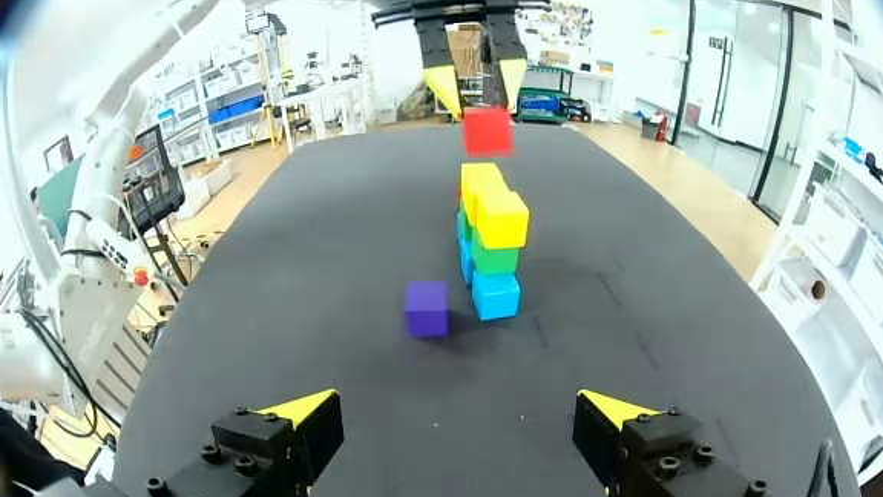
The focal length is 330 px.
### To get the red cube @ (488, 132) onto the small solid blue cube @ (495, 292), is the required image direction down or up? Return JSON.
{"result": "down"}

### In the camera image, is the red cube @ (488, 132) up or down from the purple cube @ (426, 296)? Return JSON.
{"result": "up"}

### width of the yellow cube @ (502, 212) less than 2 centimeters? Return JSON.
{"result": false}

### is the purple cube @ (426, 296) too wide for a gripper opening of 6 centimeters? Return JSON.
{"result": false}

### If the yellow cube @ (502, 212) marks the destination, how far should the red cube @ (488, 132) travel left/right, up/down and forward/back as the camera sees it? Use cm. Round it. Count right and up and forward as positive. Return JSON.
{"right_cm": 1, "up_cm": -5, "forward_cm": 2}

